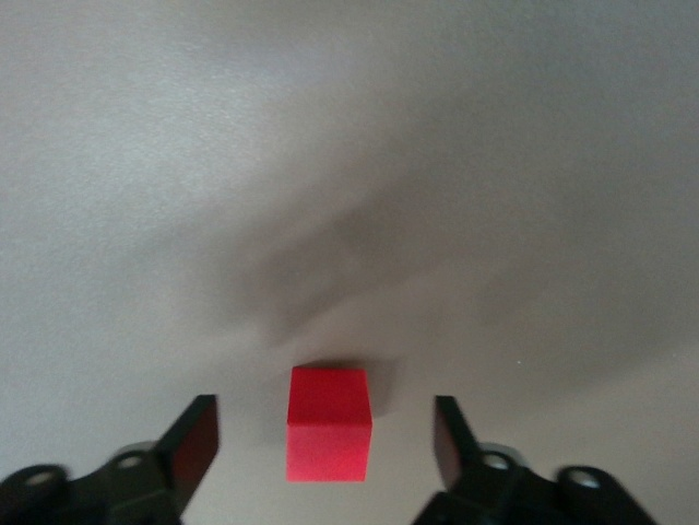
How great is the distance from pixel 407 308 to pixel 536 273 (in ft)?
0.193

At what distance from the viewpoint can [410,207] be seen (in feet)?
0.558

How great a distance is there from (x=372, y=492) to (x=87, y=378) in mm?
164

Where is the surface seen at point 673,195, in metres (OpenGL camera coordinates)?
(0.132, 0.030, -0.173)

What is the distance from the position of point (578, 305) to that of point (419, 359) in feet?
0.253

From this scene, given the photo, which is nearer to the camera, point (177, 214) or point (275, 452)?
point (177, 214)

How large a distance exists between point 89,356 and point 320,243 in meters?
0.121

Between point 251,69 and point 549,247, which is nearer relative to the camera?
point 251,69

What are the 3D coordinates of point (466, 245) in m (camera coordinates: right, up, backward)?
(0.048, 0.009, -0.179)

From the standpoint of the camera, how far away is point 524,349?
20.4 cm

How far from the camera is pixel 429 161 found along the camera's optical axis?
0.162 m

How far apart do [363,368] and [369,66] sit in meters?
0.132

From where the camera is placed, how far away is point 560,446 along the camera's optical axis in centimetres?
23.4

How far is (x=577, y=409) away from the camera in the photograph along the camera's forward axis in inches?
8.77

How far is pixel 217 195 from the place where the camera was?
0.539ft

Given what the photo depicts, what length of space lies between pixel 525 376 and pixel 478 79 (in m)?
0.143

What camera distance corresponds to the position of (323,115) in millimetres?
153

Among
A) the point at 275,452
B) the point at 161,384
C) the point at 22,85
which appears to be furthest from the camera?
the point at 275,452

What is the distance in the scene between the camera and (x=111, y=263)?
0.174 m

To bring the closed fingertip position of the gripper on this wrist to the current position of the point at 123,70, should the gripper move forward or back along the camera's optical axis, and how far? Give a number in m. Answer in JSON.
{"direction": "back", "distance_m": 0.020}

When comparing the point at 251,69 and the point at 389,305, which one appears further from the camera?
the point at 389,305

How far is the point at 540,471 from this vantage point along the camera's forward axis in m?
0.243

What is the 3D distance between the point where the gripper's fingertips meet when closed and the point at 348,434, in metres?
0.015

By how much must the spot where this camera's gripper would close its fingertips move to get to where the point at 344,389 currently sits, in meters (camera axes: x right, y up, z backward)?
(0.007, 0.007, -0.028)

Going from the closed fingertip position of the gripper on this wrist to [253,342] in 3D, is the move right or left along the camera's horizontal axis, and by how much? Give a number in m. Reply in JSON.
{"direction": "left", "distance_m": 0.035}

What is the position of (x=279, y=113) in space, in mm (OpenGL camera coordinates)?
(-27, 55, -152)

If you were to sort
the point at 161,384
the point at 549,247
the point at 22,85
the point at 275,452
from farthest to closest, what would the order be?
the point at 275,452 → the point at 161,384 → the point at 549,247 → the point at 22,85
